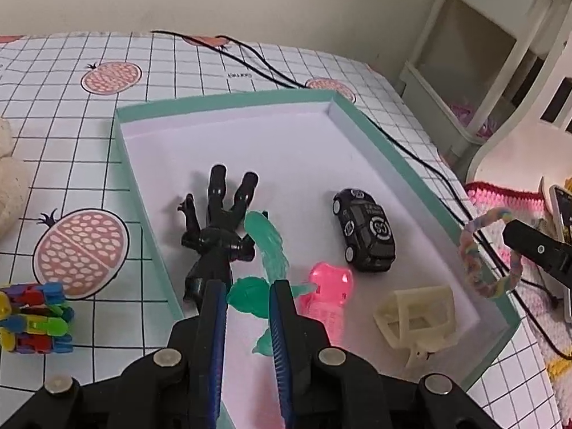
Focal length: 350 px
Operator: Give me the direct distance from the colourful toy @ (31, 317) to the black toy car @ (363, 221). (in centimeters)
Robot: 21.3 cm.
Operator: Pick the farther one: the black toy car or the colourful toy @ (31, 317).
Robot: The black toy car.
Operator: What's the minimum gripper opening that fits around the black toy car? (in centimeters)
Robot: 3.4 cm.
